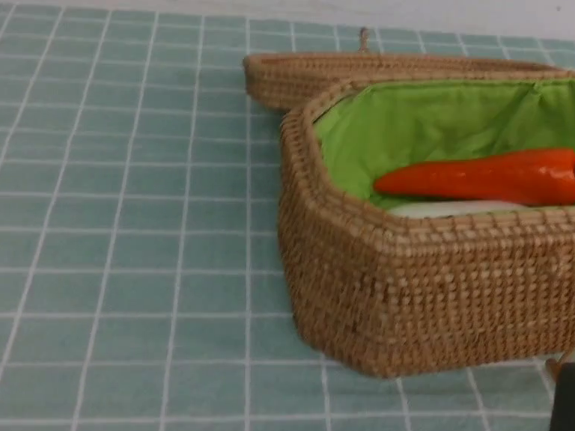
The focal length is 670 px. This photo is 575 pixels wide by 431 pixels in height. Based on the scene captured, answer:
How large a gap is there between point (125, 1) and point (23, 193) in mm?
322

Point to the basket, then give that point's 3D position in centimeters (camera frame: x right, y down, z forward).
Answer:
(491, 293), at (11.6, 4.5, 37.7)

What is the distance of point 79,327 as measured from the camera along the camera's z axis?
0.442 meters

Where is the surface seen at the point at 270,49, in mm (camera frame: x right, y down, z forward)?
(-17, -179, 737)

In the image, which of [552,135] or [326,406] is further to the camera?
[552,135]

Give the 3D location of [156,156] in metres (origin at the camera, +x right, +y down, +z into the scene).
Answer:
(-0.110, -0.049, 0.584)

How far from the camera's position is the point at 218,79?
68.6 centimetres

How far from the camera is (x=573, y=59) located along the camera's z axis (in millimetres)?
766

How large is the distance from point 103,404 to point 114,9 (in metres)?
0.513

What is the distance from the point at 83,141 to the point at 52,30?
0.203 metres

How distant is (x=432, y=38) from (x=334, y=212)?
482 mm

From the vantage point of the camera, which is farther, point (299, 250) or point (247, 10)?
point (247, 10)

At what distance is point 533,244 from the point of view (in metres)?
0.354

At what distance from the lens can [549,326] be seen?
41.2 cm

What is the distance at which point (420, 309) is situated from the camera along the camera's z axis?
37.5 centimetres

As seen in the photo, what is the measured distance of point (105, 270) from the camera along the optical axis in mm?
481

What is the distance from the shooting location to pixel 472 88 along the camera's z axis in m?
0.464

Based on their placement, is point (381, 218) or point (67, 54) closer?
point (381, 218)
